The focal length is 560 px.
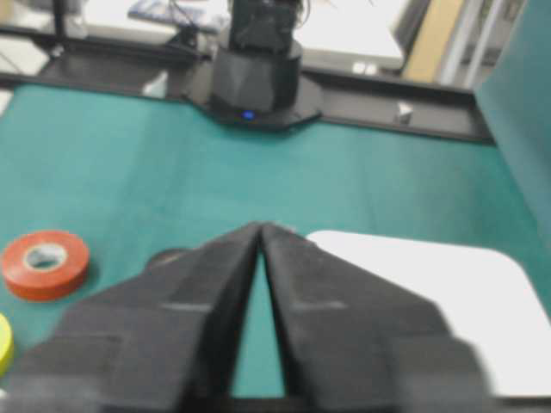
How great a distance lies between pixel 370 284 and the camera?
0.10 metres

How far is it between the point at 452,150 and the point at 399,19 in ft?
5.41

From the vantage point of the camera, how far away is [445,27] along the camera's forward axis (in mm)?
2486

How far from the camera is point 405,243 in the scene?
54.3 cm

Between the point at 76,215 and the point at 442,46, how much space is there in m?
2.31

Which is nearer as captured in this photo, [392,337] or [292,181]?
[392,337]

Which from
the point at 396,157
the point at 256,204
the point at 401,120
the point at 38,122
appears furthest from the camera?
the point at 401,120

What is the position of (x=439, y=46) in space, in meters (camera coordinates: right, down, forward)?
(0.754, -0.764, 2.525)

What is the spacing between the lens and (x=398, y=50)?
1.19 m

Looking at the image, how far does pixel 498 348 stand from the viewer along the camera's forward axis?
510mm

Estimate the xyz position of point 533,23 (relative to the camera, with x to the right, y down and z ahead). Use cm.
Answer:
(33.8, -24.8, 72.3)

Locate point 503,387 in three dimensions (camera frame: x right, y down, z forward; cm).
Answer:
(19.6, 14.7, 47.4)

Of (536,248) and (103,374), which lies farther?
(536,248)

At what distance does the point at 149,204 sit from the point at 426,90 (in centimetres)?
54.2

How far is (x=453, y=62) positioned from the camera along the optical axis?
2675 mm

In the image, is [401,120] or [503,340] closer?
[503,340]

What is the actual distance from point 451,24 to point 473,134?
1.85 metres

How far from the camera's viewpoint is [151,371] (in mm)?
80

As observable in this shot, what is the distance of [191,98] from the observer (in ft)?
2.51

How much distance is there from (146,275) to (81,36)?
0.90 metres

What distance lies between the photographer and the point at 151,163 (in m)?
0.66

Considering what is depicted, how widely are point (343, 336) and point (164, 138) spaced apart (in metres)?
0.66

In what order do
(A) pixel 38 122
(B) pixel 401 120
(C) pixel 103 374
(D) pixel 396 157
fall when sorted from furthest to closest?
(B) pixel 401 120
(D) pixel 396 157
(A) pixel 38 122
(C) pixel 103 374
